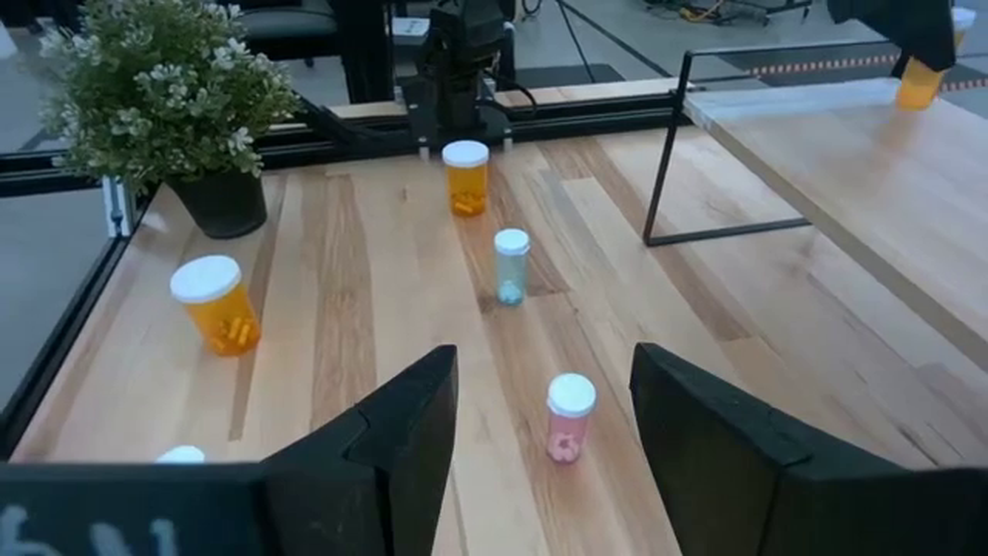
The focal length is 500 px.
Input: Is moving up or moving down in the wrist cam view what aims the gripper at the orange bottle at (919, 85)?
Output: Up.
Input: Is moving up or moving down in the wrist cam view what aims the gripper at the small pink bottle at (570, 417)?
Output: Down.
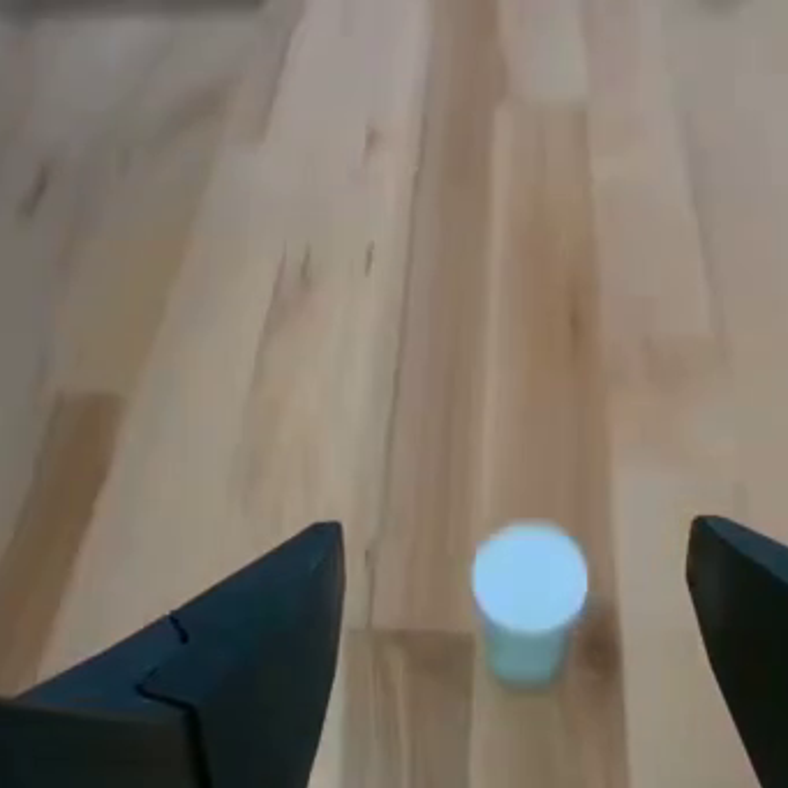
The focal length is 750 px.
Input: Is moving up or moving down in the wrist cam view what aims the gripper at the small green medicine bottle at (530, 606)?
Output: Down.
